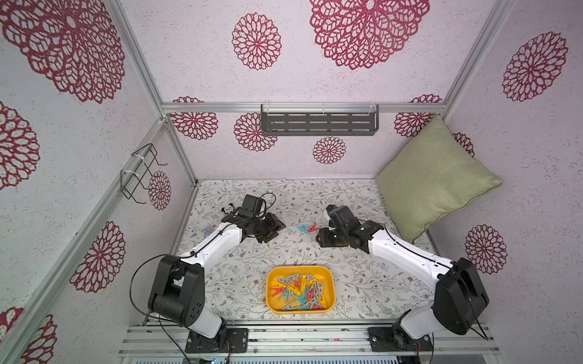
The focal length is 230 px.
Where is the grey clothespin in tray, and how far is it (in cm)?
(289, 308), 81.2 cm
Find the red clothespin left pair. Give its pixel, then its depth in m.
(278, 290), 0.847 m
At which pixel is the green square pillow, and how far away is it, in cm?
(432, 179), 87.0 cm
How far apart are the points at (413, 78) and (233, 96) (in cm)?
72.1
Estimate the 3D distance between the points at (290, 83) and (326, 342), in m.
0.959
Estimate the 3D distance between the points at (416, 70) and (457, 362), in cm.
102.5
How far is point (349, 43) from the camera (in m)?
0.790
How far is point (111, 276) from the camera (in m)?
0.715
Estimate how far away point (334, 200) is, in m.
1.155
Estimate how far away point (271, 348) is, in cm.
74.8
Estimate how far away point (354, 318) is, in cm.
80.4
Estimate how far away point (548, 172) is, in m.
0.600
